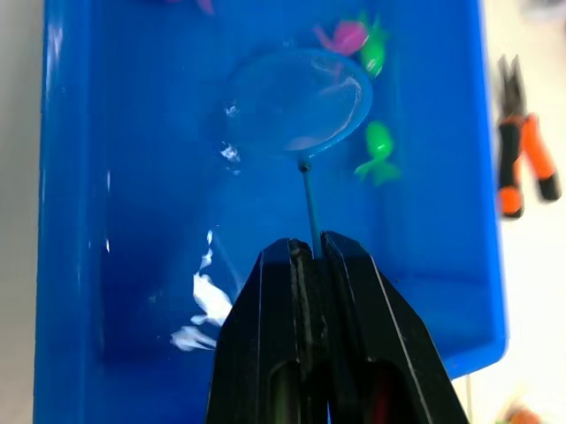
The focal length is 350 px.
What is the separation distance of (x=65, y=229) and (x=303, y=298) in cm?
6.3

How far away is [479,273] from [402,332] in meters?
0.165

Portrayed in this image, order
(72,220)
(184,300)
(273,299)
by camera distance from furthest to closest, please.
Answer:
(184,300) → (72,220) → (273,299)

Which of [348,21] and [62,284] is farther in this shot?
[348,21]

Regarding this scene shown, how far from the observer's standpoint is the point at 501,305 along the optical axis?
19.2 cm

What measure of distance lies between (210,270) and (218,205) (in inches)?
1.23

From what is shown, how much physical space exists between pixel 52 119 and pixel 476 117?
0.678 ft

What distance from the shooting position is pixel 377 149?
0.224 meters

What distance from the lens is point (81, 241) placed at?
90 millimetres

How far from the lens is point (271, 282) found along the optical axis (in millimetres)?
69

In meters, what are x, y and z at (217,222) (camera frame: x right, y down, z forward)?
(-0.031, 0.006, 0.168)

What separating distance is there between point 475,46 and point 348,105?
89 mm

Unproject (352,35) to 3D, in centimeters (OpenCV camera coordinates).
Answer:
(4.4, -11.0, 21.7)

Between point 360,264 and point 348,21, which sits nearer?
point 360,264

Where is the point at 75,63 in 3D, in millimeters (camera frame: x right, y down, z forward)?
(-56, -40, 93)

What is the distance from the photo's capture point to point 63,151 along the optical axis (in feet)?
0.290

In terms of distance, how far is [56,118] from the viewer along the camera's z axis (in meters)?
0.087

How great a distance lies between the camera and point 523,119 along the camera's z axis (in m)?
0.369

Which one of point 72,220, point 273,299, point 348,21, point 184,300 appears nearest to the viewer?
point 273,299

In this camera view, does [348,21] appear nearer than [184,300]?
No

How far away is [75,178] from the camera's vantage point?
0.297ft

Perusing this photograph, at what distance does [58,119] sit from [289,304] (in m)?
0.075

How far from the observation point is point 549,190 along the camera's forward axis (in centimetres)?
38.3
